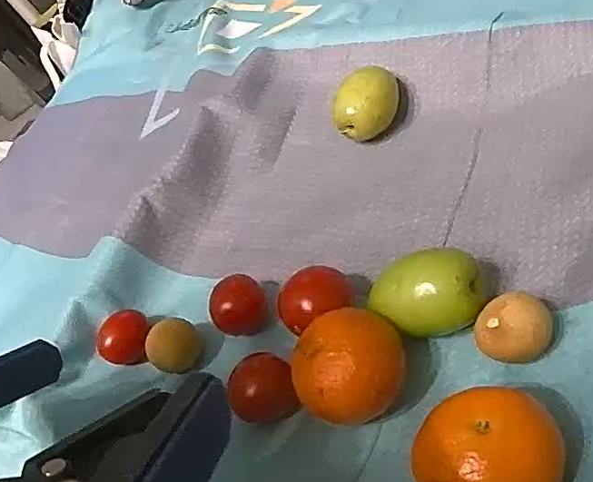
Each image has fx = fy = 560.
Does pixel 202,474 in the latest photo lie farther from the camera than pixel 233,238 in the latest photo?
No.
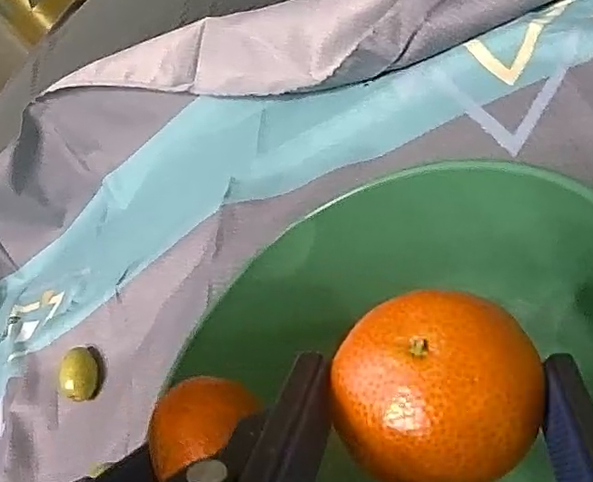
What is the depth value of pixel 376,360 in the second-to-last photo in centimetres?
18.5
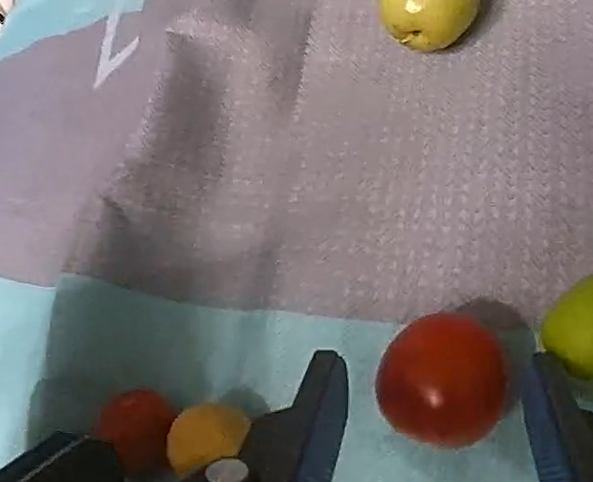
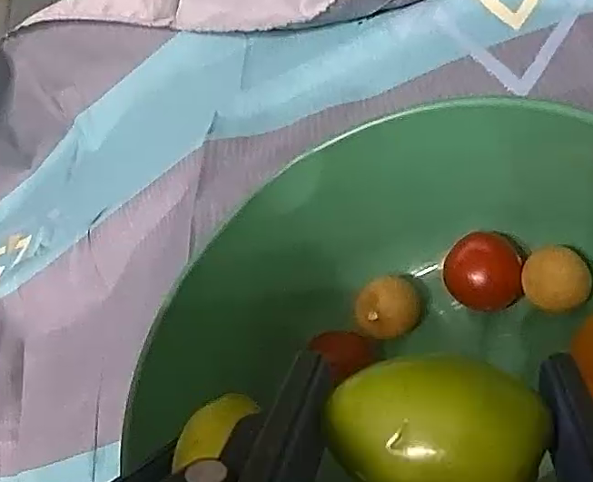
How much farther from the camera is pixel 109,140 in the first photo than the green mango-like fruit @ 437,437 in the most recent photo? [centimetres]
35.2
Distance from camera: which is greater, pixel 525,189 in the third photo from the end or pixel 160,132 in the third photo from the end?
pixel 160,132 in the third photo from the end
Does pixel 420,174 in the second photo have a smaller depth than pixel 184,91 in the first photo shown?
Yes.
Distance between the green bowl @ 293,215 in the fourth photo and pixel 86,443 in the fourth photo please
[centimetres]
23.1
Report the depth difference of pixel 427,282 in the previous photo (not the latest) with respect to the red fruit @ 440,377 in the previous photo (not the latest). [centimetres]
3.7
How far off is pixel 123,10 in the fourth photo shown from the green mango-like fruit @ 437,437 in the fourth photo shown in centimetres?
53.9
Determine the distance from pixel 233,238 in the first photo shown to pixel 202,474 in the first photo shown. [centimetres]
20.4
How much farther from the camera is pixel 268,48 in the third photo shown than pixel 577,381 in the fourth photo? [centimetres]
11.4
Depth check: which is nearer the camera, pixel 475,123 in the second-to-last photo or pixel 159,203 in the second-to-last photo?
pixel 475,123 in the second-to-last photo
